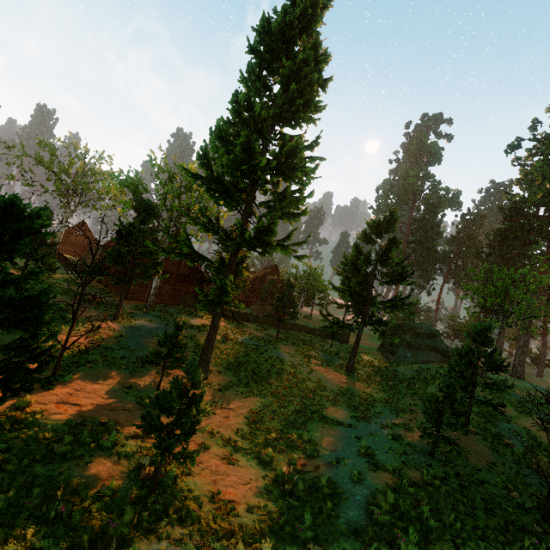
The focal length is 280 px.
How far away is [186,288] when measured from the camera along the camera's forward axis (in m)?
31.1

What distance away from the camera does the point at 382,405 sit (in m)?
18.3

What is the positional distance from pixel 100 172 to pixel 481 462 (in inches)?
2028

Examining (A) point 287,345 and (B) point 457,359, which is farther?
(A) point 287,345

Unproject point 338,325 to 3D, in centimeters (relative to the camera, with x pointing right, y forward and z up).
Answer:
(530, 2308, -422)

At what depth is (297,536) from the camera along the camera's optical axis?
711cm

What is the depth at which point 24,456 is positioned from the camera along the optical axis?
23.2 ft

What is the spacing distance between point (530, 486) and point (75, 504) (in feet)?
52.1

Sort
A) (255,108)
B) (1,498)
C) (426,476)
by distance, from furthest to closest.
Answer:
(255,108) → (426,476) → (1,498)

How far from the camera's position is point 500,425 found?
1664 centimetres

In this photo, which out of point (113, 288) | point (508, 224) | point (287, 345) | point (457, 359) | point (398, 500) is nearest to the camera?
point (398, 500)

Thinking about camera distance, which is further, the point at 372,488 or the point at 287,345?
the point at 287,345

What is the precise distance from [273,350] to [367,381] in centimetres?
806

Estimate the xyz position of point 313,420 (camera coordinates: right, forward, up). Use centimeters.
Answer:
(212, 1524, -807)

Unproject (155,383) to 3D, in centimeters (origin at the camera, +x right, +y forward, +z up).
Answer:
(-618, 1419, -561)

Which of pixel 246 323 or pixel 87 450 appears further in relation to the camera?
pixel 246 323

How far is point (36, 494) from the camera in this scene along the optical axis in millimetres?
6102

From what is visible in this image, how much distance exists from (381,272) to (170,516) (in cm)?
2065

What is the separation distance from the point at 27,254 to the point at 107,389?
1270 cm

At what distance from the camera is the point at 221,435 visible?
11617 millimetres

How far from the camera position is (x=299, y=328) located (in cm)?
3653

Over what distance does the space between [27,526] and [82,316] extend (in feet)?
48.1

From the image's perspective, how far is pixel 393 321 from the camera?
67.8ft
